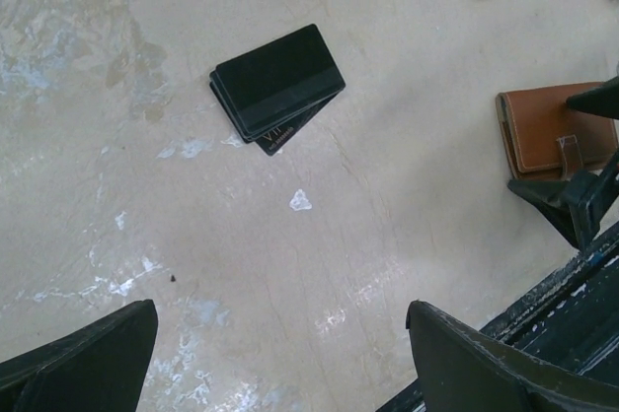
Q: Along the line the hand is pointing, how far ahead of the fingertips does the brown card holder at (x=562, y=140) lie, in m? Number only.
A: 0.224
Q: Which way should the end effector shift to line up with the brown card holder, left or right?
A: right
